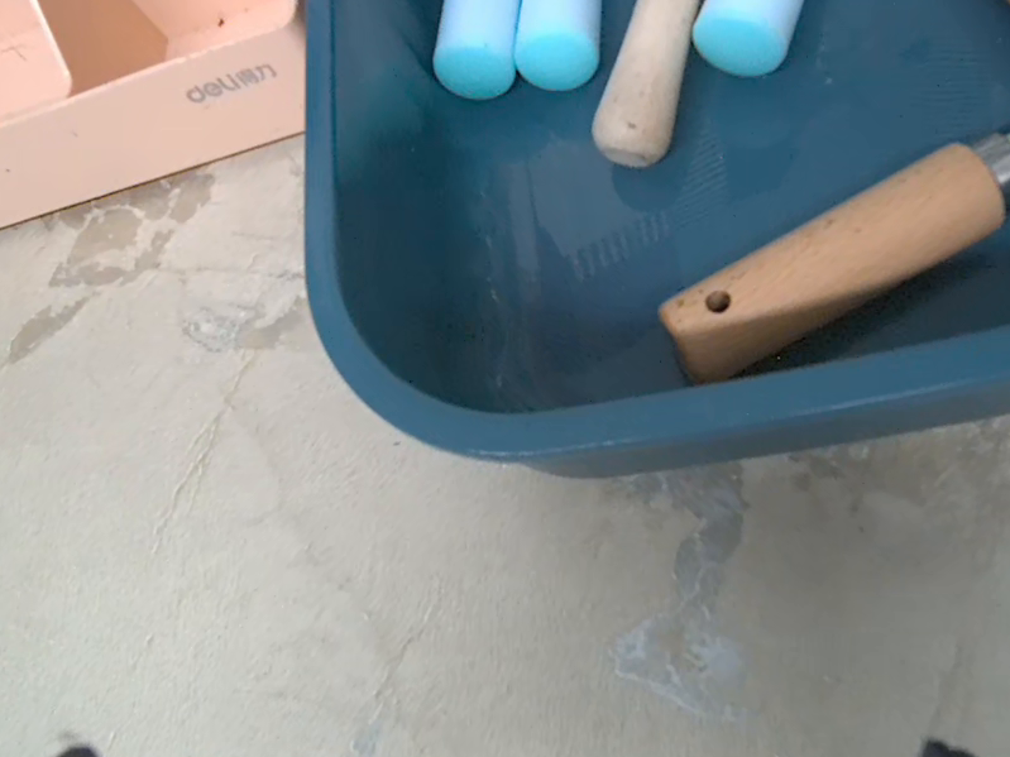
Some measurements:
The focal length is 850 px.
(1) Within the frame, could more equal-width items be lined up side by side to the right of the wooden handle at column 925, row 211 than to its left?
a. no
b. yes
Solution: a.
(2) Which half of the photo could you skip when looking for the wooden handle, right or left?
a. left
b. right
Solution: a.
